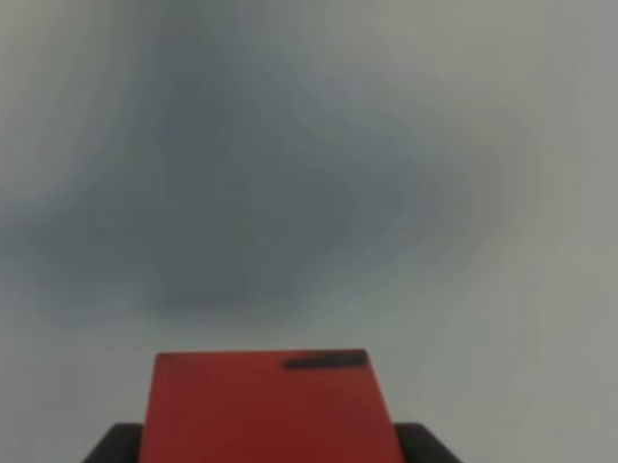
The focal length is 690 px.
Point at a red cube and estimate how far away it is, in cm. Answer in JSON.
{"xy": [270, 447], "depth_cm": 10.7}
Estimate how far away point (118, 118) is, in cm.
17.9
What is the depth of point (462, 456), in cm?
22.7
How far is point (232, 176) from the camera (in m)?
0.19
